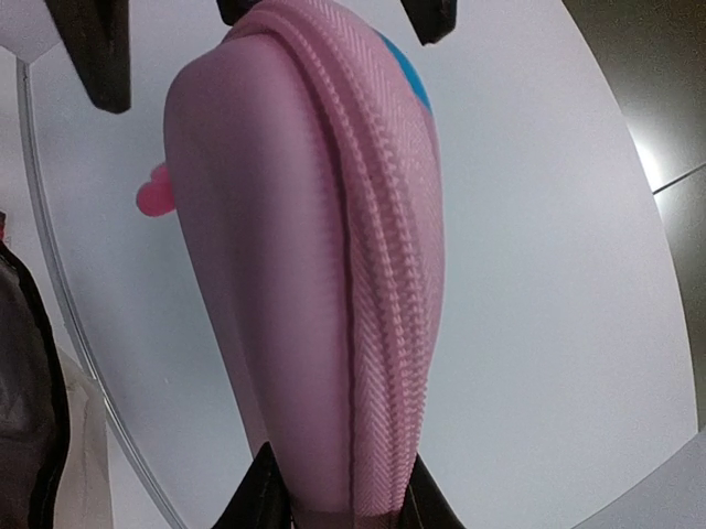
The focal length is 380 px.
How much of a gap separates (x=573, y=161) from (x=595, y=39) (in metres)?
0.284

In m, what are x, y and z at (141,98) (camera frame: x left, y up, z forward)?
(0.300, 0.247, 0.470)

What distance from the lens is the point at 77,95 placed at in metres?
0.467

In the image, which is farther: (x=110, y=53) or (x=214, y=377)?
(x=214, y=377)

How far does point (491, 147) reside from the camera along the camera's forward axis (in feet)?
1.581

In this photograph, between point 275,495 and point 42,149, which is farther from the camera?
point 42,149

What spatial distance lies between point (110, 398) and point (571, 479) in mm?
746

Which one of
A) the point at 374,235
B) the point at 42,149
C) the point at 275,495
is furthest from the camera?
the point at 42,149

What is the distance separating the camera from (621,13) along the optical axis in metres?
0.515

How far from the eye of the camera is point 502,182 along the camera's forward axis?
1.584 feet

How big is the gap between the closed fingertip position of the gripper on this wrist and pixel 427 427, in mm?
441

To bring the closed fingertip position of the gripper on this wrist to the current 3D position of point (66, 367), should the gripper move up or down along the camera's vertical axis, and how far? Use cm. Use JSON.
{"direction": "down", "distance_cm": 4.4}

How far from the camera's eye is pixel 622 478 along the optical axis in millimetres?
495

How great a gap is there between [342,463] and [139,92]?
1.933ft

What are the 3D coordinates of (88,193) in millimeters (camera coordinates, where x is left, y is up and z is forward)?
(378, 107, 467)

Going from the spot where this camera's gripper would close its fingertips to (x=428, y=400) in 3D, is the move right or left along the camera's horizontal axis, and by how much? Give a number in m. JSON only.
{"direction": "right", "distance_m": 0.110}

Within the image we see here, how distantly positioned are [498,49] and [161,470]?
0.819 m

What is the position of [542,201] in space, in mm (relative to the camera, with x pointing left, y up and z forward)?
(-279, 92, 485)

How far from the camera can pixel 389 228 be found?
0.161ft

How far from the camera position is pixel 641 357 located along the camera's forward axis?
0.492m

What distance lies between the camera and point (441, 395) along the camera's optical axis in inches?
19.05

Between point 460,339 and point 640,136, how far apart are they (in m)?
0.497

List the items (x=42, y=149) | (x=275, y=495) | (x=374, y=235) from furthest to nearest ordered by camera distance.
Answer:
1. (x=42, y=149)
2. (x=275, y=495)
3. (x=374, y=235)

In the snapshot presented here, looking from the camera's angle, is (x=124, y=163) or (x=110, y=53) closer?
(x=110, y=53)

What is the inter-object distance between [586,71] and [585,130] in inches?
4.56

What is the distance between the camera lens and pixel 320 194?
0.171ft

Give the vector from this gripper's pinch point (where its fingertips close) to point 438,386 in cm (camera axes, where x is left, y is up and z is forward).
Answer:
(-12.3, -11.1, 39.0)
